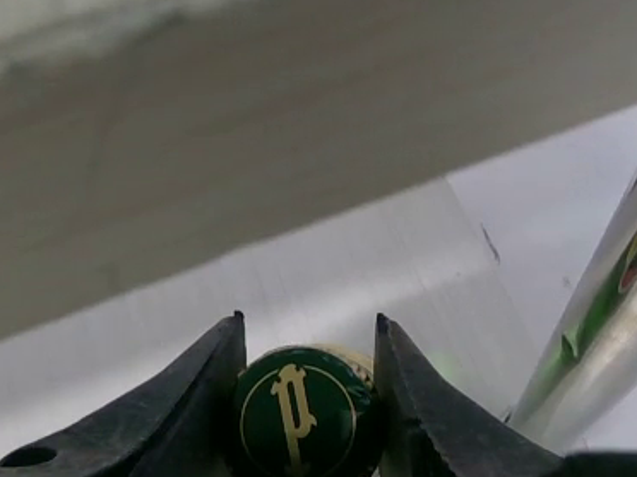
At what distance from the camera does pixel (12, 363) appear, in centimetres? Answer: I'd estimate 32.2 cm.
At what distance from the camera does pixel (583, 206) appear, in centimetres? Answer: I'd estimate 39.3 cm.
At what distance from the camera does pixel (381, 207) appear, in centimetres? Answer: I'd estimate 33.7 cm.
At what distance from the camera does pixel (461, 443) appear, in centimetres? Answer: I'd estimate 7.9 cm.
At what distance from the camera does pixel (38, 387) appear, in centimetres? Answer: I'd estimate 31.4 cm.
At what distance from the camera does pixel (574, 245) appear, in centimetres? Answer: I'd estimate 38.2 cm.
Pixel (446, 399) — depth, in centimetres? Answer: About 9.7 cm.
